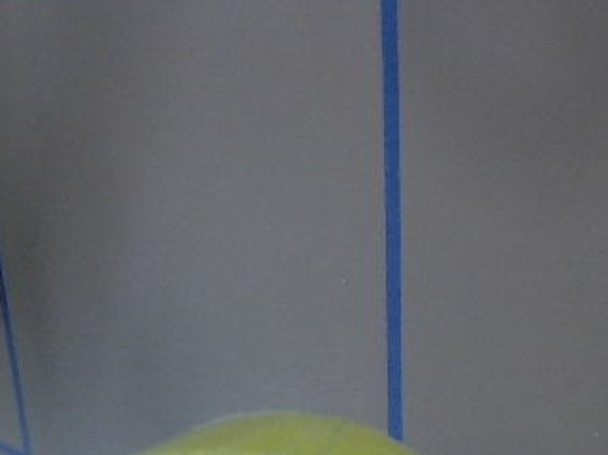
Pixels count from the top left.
please estimate depth for pixel (512, 329)
A: 41.5 centimeters
B: 67.0 centimeters
Answer:
A
Does pixel (428, 10) appear deeper in the image than pixel (255, 128)?
A: No
B: Yes
Answer:
A
If I drew a straight line from pixel (255, 128) to pixel (25, 390), how long would it be?
A: 37.2 centimeters
B: 80.6 centimeters
C: 17.2 centimeters
D: 174.6 centimeters
Answer:
A
